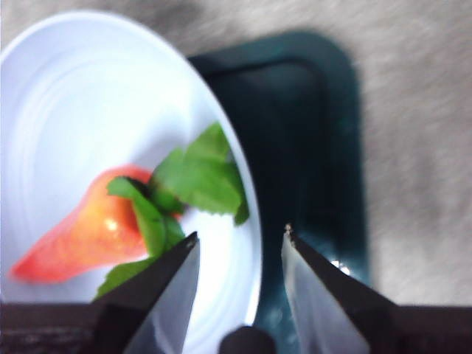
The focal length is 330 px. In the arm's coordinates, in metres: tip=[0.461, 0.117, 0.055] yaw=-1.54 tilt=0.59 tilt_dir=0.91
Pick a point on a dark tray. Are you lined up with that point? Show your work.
Dark tray: at (285, 88)
Spot straight below the gripper: (255, 250)
Error right in the picture ≈ 0.005 m
Error up in the picture ≈ 0.068 m
Picture right, in the arm's axes = (cos(yaw), sin(yaw)) = (cos(-1.54), sin(-1.54)) = (0.031, -1.000)
Picture up, in the arm's axes = (-sin(yaw), cos(yaw)) = (1.000, 0.031)
Move = error right · picture right + error up · picture up = 0.005 · (0.031, -1.000) + 0.068 · (1.000, 0.031) = (0.068, -0.003) m
New position = tip + move = (0.461, 0.117) + (0.068, -0.003) = (0.529, 0.114) m
Length of the move = √(0.068² + (-0.003)²) = 0.068 m
Lined up (within 0.02 m)? 0.068 ≥ 0.02, so no
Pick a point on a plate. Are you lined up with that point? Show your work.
Plate: at (100, 96)
Spot straight below the gripper: (255, 250)
Error right in the picture ≈ -0.098 m
Error up in the picture ≈ 0.072 m
Picture right, in the arm's axes = (cos(yaw), sin(yaw)) = (cos(-1.54), sin(-1.54)) = (0.031, -1.000)
Picture up, in the arm's axes = (-sin(yaw), cos(yaw)) = (1.000, 0.031)
Move = error right · picture right + error up · picture up = -0.098 · (0.031, -1.000) + 0.072 · (1.000, 0.031) = (0.069, 0.100) m
New position = tip + move = (0.461, 0.117) + (0.069, 0.100) = (0.530, 0.217) m
Length of the move = √(0.069² + 0.100²) = 0.121 m
Lined up (within 0.02 m)? 0.121 ≥ 0.02, so no
